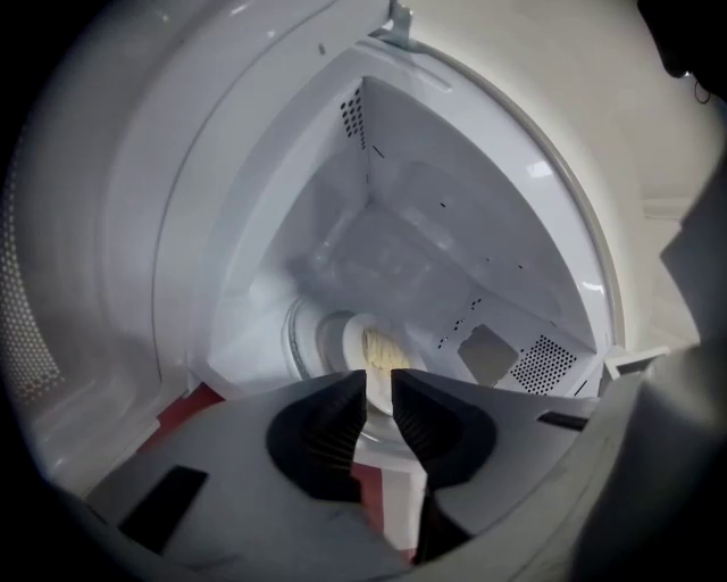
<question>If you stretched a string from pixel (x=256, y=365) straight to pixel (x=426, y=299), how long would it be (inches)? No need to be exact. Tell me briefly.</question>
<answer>roughly 12 inches</answer>
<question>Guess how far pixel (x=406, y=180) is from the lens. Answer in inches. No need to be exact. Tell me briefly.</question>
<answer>6 inches, roughly.</answer>
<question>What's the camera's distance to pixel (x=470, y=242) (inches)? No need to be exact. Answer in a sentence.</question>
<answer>It's about 8 inches away.</answer>
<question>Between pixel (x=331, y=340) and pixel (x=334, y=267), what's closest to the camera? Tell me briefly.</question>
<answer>pixel (x=331, y=340)</answer>
